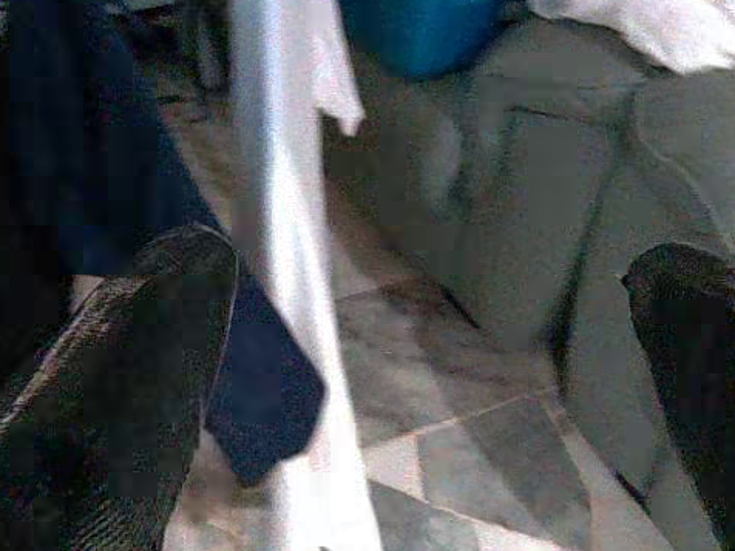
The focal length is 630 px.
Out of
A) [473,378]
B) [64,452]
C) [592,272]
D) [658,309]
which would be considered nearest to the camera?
[64,452]

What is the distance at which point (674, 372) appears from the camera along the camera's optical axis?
8.9cm

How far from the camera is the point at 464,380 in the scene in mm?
1027

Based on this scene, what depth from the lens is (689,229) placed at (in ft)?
1.921

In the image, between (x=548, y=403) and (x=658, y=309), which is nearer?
(x=658, y=309)

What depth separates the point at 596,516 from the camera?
0.870m

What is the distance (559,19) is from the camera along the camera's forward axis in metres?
0.705

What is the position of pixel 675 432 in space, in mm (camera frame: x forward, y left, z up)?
(91, -45, -23)

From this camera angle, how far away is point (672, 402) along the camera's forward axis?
0.090m

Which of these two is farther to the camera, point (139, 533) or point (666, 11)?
point (666, 11)

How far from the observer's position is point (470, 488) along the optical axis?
901mm

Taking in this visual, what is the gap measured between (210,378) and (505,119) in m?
0.733

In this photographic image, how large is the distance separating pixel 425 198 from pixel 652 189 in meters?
0.342

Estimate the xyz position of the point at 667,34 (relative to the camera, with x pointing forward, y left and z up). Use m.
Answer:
(0.599, -0.295, 0.237)

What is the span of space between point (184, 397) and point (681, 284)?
7.0 cm

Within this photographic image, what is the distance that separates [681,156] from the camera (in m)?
0.564

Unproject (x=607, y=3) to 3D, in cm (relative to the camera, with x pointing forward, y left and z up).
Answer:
(64.8, -25.6, 29.0)

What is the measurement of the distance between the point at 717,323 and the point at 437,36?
80.1 cm

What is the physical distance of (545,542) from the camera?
2.778ft

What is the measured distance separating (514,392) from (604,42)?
564mm

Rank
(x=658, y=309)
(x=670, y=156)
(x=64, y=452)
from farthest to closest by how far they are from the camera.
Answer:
(x=670, y=156)
(x=658, y=309)
(x=64, y=452)

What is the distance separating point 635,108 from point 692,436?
2.001 feet

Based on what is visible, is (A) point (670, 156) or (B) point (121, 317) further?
(A) point (670, 156)
